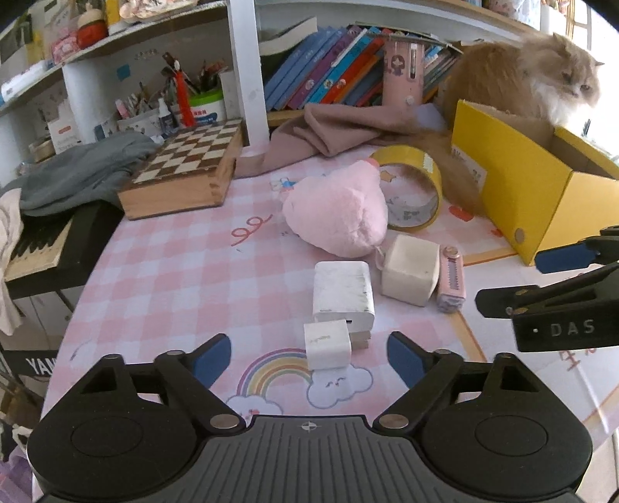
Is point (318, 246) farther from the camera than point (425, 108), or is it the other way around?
Point (425, 108)
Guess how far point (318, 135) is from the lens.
43.5 centimetres
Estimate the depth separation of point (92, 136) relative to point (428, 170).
25.6 centimetres
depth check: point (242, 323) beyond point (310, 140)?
No
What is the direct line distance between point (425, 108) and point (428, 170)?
31.7 centimetres
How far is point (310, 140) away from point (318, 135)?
1.6 centimetres
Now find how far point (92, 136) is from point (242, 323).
66.0 centimetres
